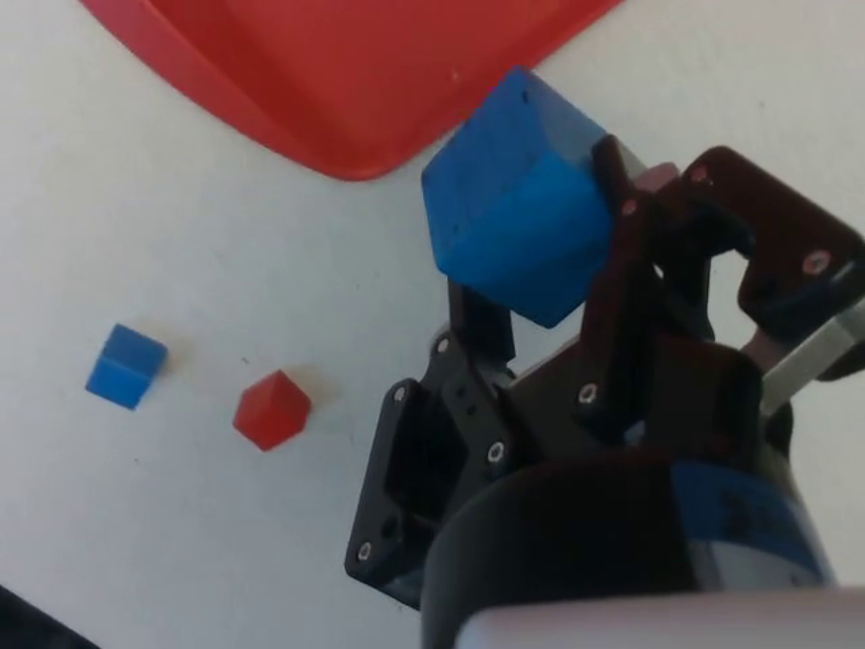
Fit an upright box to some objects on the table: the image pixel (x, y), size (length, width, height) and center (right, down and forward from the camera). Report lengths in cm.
1. red block: [275, 410], [3.3, 3.0, 3.2], [-9.2, 4.8, 47.7] cm

